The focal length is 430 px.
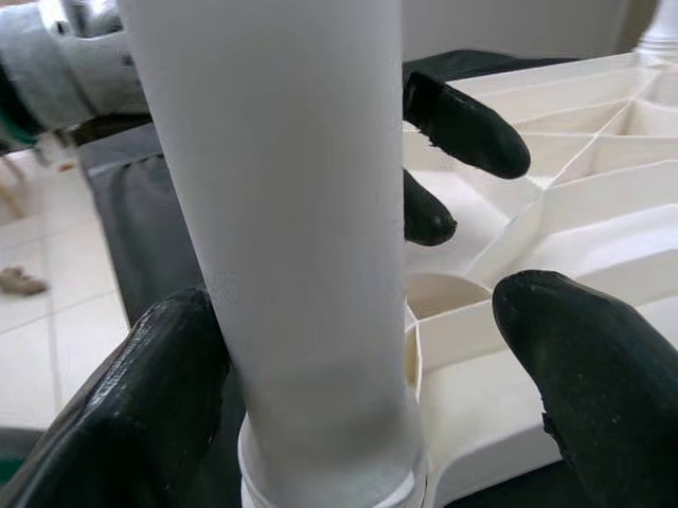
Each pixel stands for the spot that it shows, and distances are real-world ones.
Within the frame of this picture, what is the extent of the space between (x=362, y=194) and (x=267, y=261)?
1.8 centimetres

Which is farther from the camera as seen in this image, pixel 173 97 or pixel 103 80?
pixel 103 80

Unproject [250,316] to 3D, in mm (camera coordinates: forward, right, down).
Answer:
(73, -15, 12)

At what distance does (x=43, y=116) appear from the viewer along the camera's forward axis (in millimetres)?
207

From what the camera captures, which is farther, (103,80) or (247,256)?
(103,80)

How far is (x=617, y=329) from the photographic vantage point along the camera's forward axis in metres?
0.068

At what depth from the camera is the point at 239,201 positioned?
63mm

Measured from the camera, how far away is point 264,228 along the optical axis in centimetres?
6.4

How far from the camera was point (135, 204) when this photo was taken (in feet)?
1.172

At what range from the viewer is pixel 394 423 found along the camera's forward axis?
0.090m

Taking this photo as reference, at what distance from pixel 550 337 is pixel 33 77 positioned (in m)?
0.231

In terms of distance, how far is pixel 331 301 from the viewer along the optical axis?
0.071 m

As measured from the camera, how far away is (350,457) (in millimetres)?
86

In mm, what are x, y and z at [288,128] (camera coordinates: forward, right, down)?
(59, -7, -17)

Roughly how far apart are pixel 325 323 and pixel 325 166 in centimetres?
2.7

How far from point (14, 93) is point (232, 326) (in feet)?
0.643
